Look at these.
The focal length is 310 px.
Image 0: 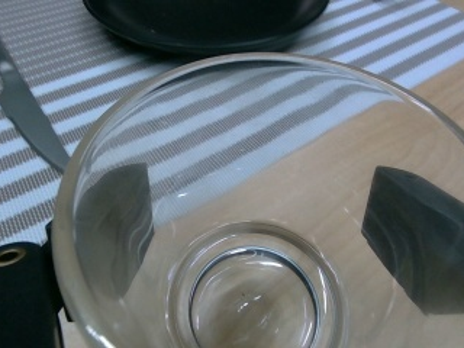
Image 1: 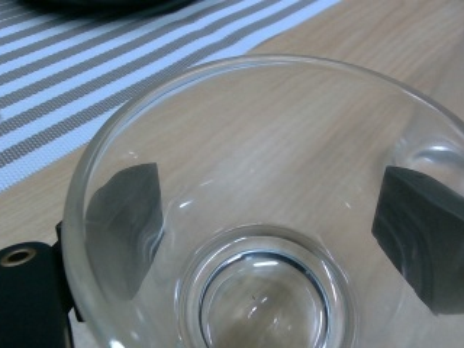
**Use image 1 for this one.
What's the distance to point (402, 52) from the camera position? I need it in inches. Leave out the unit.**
9.7

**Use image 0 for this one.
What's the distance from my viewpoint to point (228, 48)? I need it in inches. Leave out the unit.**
9.0

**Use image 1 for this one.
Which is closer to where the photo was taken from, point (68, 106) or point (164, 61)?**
point (68, 106)

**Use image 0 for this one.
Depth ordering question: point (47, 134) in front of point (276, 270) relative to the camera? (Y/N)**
N

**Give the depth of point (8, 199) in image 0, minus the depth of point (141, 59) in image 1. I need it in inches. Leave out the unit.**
-2.4

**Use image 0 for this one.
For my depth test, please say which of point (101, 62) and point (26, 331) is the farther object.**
point (101, 62)

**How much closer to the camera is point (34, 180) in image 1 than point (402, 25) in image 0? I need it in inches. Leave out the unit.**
4.9

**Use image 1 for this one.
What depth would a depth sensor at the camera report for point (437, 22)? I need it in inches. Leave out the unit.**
11.0

